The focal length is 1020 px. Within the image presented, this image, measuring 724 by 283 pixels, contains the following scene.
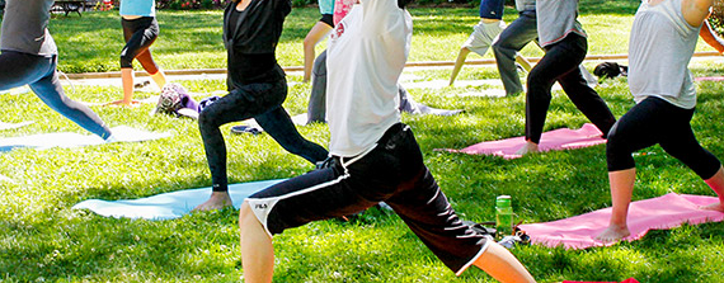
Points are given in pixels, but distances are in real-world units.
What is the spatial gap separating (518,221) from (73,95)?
675 centimetres

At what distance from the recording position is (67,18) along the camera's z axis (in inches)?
802

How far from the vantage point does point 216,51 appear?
51.2 ft

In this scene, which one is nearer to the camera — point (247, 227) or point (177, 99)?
point (247, 227)

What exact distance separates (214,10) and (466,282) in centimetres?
2149

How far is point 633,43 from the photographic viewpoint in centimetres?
576

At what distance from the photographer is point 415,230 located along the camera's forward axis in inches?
166

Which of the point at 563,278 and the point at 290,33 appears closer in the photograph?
the point at 563,278

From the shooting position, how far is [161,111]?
1013cm

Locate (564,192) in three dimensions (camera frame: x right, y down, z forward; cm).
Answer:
(136, 34, 689)

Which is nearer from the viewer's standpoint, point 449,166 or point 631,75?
point 631,75

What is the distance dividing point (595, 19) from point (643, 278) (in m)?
17.4

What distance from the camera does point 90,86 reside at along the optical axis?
1210 cm

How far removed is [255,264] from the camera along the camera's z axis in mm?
3955

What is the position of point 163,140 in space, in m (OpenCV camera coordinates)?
(-1.72, -0.01, 8.80)

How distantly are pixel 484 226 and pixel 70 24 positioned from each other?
1451 cm

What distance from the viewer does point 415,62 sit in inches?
586

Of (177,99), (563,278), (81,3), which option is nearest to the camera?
(563,278)

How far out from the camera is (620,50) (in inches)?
645

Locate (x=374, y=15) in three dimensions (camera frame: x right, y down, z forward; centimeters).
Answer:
(4, -46, 376)

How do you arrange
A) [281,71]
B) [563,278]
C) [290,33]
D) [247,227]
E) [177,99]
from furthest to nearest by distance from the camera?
[290,33] → [177,99] → [281,71] → [563,278] → [247,227]

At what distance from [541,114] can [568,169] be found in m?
0.70

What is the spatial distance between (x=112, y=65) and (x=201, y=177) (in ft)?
22.4
